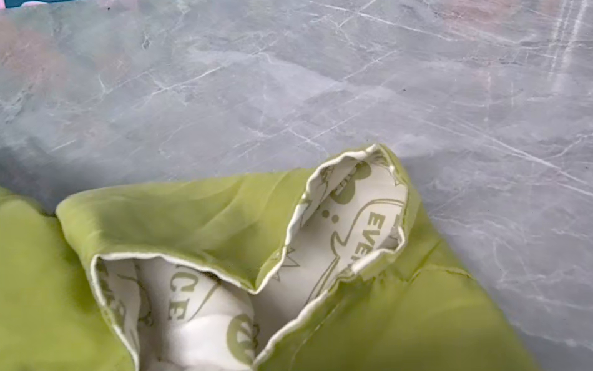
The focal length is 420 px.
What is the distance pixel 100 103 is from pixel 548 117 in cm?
28.5

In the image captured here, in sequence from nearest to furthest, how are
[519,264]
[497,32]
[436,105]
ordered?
[519,264] → [436,105] → [497,32]

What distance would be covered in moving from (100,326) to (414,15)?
282mm

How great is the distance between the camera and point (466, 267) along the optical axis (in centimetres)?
17.8

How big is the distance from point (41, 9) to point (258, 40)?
0.218 m

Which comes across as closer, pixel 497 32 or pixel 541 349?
pixel 541 349

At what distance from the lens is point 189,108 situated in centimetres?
28.5

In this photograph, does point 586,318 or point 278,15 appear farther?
point 278,15

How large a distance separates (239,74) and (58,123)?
11.8cm

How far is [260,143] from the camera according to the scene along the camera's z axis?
0.829ft

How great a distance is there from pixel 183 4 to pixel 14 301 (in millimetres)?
279

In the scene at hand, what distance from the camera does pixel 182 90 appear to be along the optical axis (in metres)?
0.299

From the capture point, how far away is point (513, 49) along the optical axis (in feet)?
0.890

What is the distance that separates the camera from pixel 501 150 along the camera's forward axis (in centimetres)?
21.5

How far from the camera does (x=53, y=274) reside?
0.176m

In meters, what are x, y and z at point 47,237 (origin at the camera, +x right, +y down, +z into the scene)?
(-0.097, 0.020, 0.187)

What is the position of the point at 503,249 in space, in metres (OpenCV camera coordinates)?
(0.096, 0.028, 0.180)

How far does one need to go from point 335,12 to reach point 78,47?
20.1 cm

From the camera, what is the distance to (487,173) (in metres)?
0.207

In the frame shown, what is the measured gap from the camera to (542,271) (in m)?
0.170

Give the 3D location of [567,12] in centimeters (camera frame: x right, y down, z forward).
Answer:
(20.8, -12.4, 29.2)

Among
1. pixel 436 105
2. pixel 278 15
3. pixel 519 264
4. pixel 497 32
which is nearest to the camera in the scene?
pixel 519 264

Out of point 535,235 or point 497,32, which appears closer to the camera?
point 535,235
